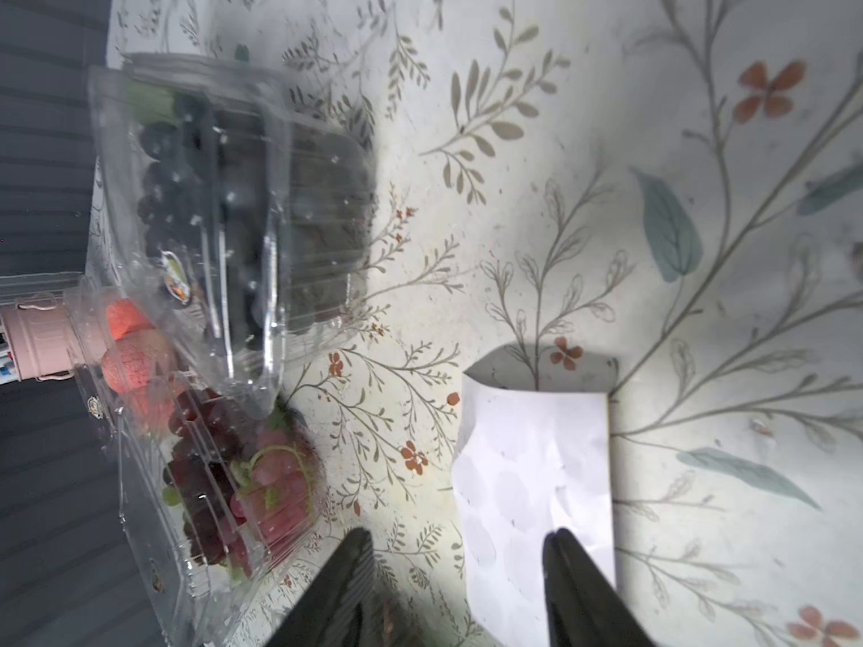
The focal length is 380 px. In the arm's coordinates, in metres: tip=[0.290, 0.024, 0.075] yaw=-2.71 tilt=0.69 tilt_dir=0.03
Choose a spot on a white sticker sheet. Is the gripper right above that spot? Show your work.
White sticker sheet: at (531, 470)
Where the gripper would land: (560, 454)
Gap right in the image ≈ -0.012 m
Gap up in the image ≈ -0.010 m
Image right, in the arm's axes = (cos(yaw), sin(yaw)) = (cos(-2.71), sin(-2.71)) = (-0.908, -0.418)
Image up, in the arm's axes = (-sin(yaw), cos(yaw)) = (0.418, -0.908)
Move = gap right × image right + gap up × image up = -0.012 × (-0.908, -0.418) + (-0.010) × (0.418, -0.908) = (0.007, 0.014) m
Target = tip + move = (0.290, 0.024) + (0.007, 0.014) = (0.297, 0.038) m
Distance to move = √(0.007² + 0.014²) = 0.016 m
Lined up (within 0.02 m)? 0.016 < 0.02, so yes
